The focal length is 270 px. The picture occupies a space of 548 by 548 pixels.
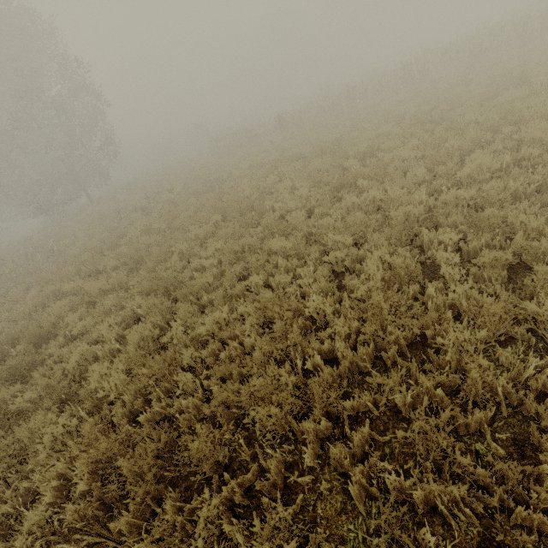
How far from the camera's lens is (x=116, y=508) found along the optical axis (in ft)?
10.9

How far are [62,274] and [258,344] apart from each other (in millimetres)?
9955

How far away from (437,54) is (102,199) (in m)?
31.9

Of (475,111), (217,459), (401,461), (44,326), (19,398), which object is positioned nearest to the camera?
(401,461)

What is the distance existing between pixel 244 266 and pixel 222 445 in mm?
4396

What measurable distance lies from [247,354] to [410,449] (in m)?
2.72

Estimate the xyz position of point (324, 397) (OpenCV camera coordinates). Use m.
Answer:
(0.59, 1.43, 3.17)

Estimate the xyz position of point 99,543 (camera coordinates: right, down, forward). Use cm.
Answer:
(-175, 270, 275)

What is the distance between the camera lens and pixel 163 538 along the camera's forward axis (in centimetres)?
290

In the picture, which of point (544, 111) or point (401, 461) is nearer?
point (401, 461)

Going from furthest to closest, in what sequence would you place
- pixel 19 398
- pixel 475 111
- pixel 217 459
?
pixel 475 111 → pixel 19 398 → pixel 217 459

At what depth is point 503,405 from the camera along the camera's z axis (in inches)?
106

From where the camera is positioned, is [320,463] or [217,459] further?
[217,459]

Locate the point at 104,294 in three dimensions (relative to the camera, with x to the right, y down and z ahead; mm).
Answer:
(-5113, 605, 8242)

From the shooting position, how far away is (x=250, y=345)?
4.38m

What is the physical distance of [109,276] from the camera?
8961 millimetres

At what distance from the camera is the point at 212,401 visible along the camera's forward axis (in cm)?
334

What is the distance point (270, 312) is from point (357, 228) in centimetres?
266

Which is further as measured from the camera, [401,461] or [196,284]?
[196,284]

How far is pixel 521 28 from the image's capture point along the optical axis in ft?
54.4
